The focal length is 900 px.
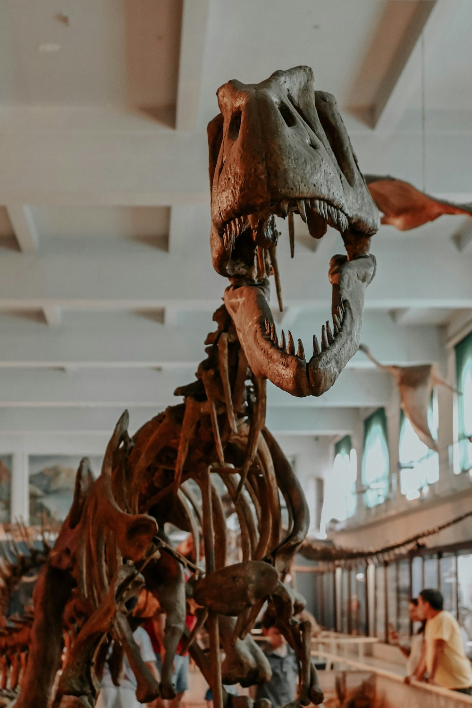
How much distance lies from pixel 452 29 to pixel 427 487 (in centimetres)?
1146

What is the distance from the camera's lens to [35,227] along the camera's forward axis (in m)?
11.0

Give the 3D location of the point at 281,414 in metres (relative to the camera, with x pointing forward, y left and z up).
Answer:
(23.34, -1.16, -1.55)

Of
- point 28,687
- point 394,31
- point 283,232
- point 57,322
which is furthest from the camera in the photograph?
point 57,322

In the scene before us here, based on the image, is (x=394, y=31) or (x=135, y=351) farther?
(x=135, y=351)

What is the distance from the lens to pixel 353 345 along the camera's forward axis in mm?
2381

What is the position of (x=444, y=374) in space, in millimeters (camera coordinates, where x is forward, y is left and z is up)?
(16516, -3803, -375)

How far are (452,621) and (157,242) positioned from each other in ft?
19.6

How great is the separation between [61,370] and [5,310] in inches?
150

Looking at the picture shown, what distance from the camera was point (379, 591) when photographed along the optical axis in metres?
21.4

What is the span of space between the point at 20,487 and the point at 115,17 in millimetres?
21195

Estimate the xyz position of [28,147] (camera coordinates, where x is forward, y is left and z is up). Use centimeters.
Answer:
(798, 183, 182)

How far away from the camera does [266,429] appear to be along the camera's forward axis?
140 inches

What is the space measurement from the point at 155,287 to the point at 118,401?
22.8ft

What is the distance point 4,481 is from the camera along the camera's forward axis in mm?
26219

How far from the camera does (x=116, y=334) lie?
1493cm

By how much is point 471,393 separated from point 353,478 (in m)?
10.8

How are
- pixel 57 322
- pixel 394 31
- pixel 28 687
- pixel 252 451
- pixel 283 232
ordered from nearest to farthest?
pixel 252 451 < pixel 28 687 < pixel 394 31 < pixel 283 232 < pixel 57 322

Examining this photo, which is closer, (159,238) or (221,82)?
(221,82)

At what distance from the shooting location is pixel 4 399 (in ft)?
58.0

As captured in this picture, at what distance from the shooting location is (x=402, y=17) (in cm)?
688

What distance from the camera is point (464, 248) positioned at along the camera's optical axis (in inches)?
468
